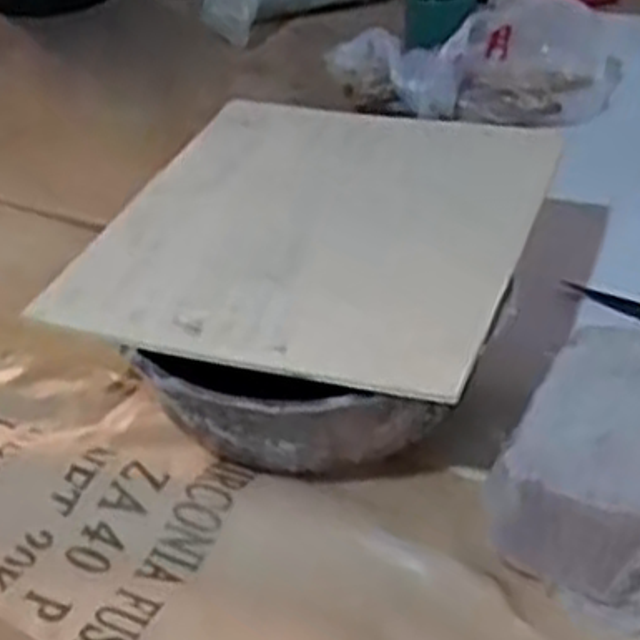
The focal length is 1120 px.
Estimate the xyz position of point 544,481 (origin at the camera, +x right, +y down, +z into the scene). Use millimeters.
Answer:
(99, 71, 501)

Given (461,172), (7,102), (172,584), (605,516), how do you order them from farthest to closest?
(7,102)
(461,172)
(172,584)
(605,516)

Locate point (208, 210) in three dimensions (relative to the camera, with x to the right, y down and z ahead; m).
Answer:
(-0.069, -0.068, 0.684)

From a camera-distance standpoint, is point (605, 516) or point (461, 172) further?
point (461, 172)

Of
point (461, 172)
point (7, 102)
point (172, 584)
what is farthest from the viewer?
point (7, 102)

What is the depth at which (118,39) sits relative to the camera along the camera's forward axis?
115.5cm

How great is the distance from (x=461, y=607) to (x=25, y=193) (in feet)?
1.750

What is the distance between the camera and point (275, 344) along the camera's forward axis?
562 mm

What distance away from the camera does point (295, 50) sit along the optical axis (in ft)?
3.721

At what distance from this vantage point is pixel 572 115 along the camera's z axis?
3.059ft

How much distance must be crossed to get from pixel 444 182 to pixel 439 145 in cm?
3.0

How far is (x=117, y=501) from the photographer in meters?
0.579

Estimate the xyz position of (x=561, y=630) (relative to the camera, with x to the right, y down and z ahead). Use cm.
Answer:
(10.7, 13.9, 50.7)

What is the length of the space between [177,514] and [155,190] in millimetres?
246

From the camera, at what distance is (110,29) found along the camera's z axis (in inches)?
46.35

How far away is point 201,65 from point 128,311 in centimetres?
54.1

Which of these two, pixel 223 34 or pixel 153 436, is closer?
pixel 153 436

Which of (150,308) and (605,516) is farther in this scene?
(150,308)

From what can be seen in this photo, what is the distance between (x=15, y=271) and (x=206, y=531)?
0.308 m

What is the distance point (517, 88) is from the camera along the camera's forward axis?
942 mm

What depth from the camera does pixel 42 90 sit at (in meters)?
1.080

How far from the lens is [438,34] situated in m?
1.066

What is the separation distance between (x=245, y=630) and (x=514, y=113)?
565 millimetres
